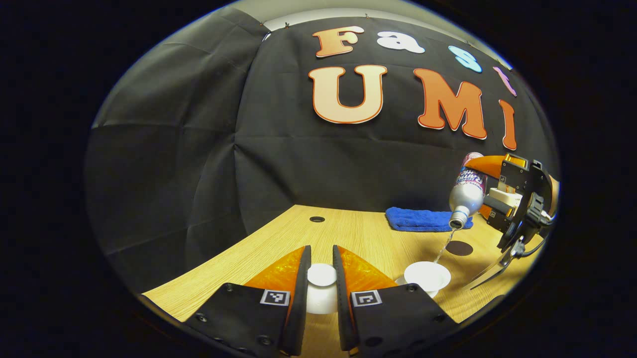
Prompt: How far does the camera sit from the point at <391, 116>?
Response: It's roughly 52.9 cm from the lens.

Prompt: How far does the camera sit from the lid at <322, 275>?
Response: It's roughly 9.7 cm from the lens.

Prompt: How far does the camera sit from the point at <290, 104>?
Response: It's roughly 61.3 cm from the lens.

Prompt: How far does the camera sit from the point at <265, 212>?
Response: It's roughly 69.9 cm from the lens.

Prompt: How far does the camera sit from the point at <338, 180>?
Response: It's roughly 65.6 cm from the lens.

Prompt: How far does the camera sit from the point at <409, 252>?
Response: It's roughly 32.6 cm from the lens.

